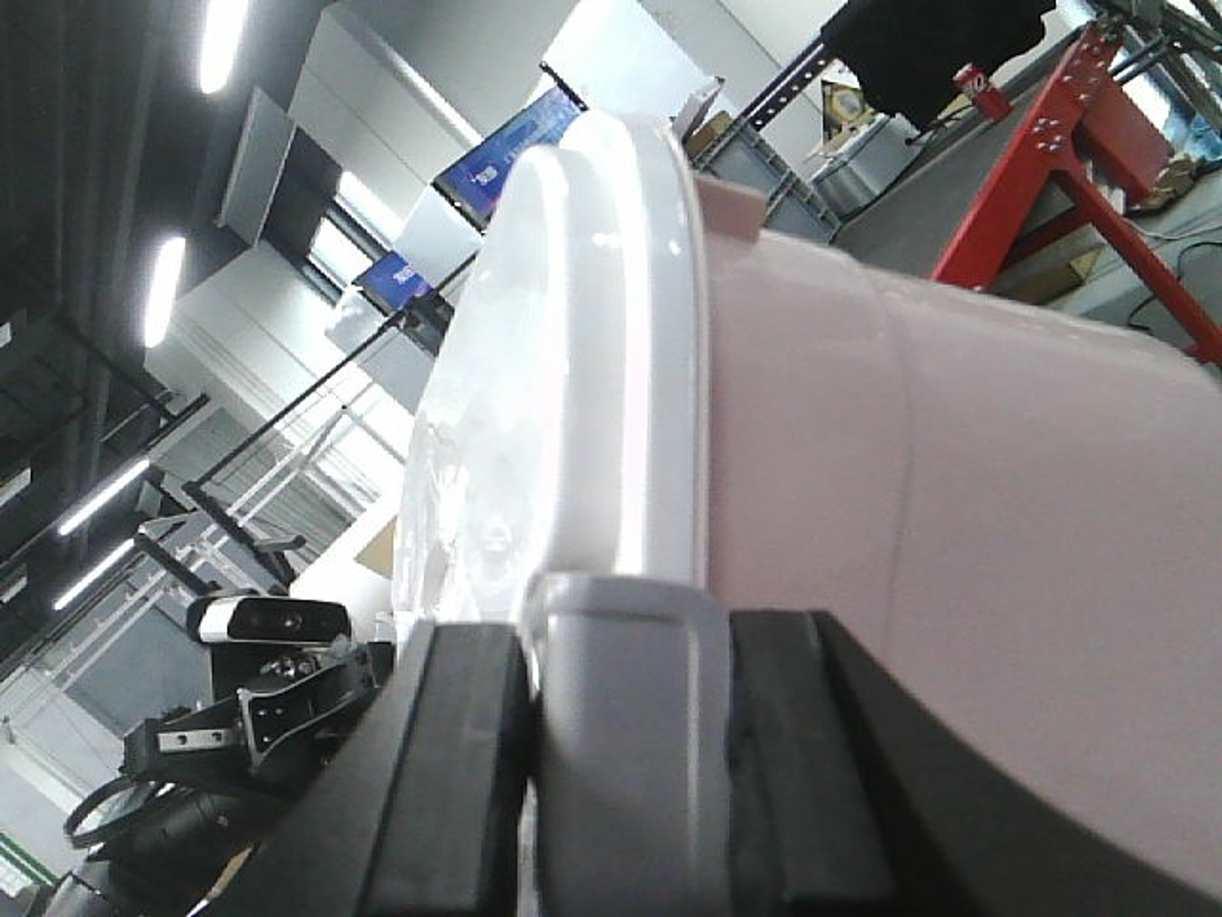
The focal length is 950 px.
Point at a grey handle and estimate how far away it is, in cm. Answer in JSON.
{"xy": [631, 747], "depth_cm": 9.6}
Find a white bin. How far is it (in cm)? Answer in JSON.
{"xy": [917, 497], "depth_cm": 14.4}
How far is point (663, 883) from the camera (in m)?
0.092
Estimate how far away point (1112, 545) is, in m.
0.162
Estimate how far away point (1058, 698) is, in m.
0.148
